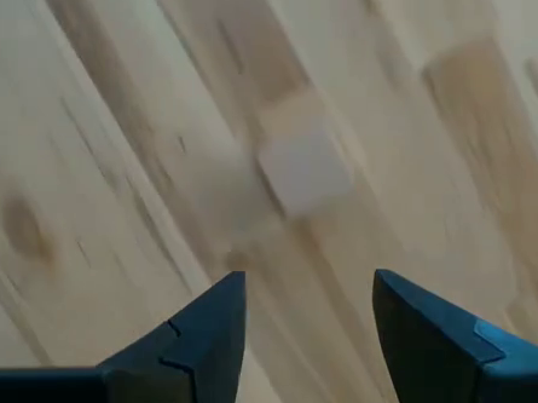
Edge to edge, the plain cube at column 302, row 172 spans 3.8 cm.
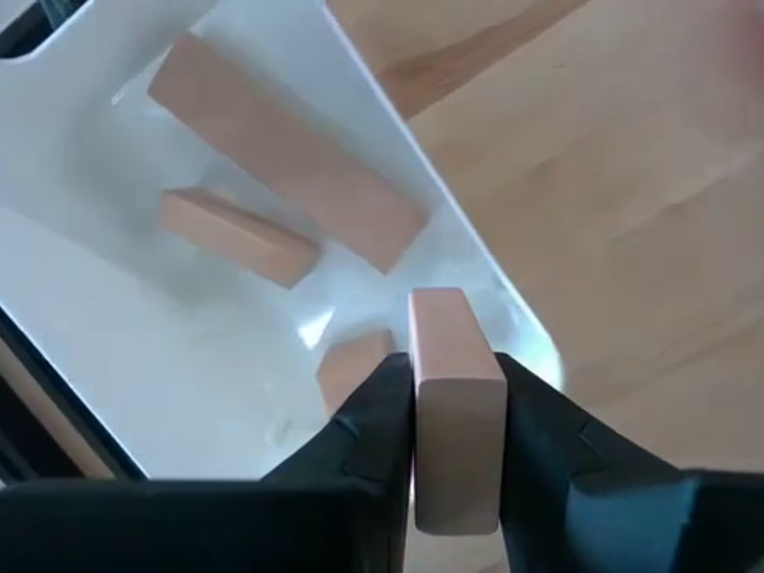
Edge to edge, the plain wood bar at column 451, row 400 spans 1.4 cm.
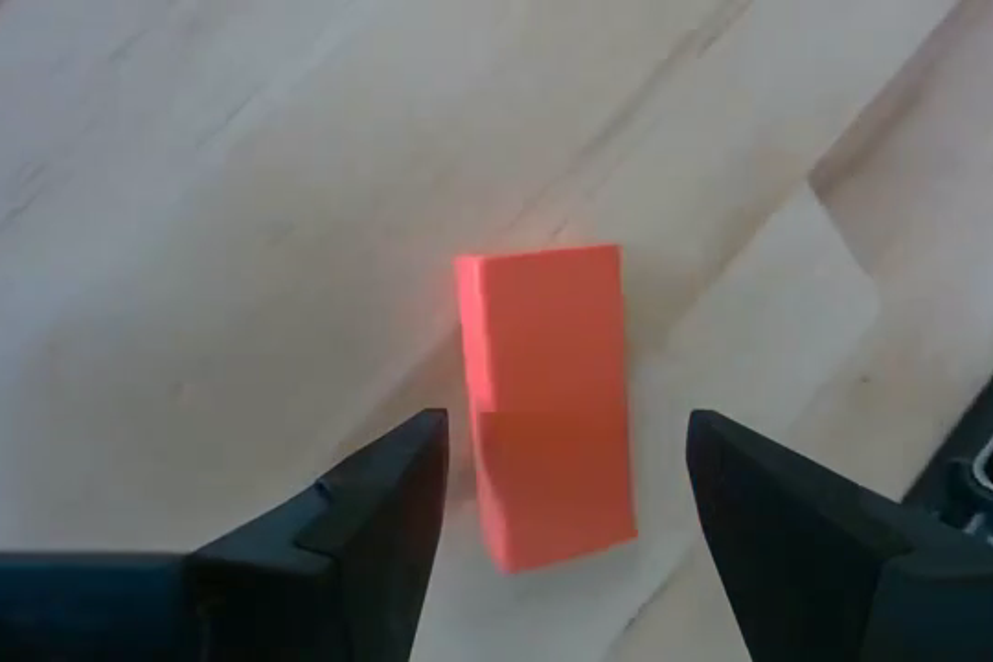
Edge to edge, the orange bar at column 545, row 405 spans 3.0 cm.
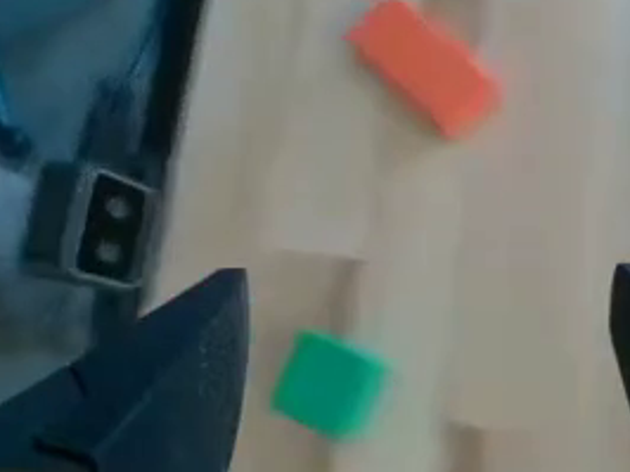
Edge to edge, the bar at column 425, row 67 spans 3.5 cm.
